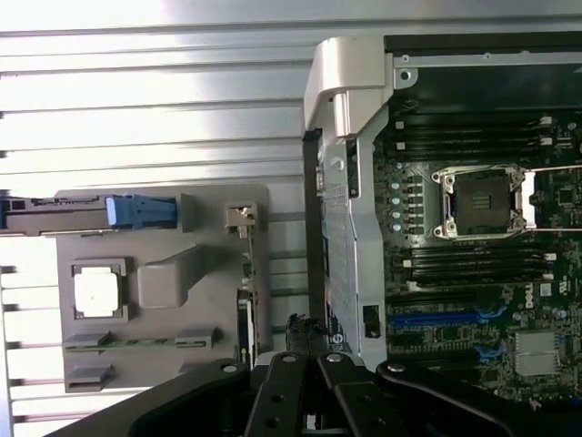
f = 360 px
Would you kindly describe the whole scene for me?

An open computer case with its circuit board exposed sits on the right of a ridged, silvery surface. On the left, a grey tray holds several computer parts, including one with a blue piece on it. The dark fingers of a gripper reach in from the bottom edge.

Estimate depth: the point at <243, 314>. Use centimeters.

29.7

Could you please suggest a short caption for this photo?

Robot gripper beside an open computer

How far into the scene is the case wall at <350, 90>, counting from the camera (centimeters)?

20.8

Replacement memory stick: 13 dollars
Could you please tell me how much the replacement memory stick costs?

13 dollars

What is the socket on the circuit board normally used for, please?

Holding a computer's processor

